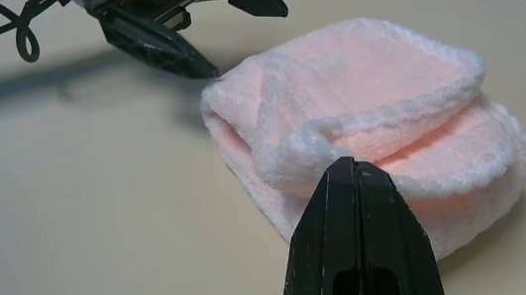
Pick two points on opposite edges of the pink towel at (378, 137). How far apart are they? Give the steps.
Real size ≈ 13.5 cm
Edges: (261, 208), (484, 74)
Apparent size = sqrt((484 - 261)^2 + (208 - 74)^2) = 260 px
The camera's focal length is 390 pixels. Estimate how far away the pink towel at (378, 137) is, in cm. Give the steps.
Depth = focal length * real size / apparent size = 390 * 13.5 / 260 = 20.2 cm
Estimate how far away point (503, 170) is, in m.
0.167
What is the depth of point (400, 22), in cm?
42.1
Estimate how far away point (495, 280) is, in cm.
19.2
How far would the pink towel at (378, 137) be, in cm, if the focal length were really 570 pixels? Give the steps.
Depth = focal length * real size / apparent size = 570 * 13.5 / 260 = 29.6 cm
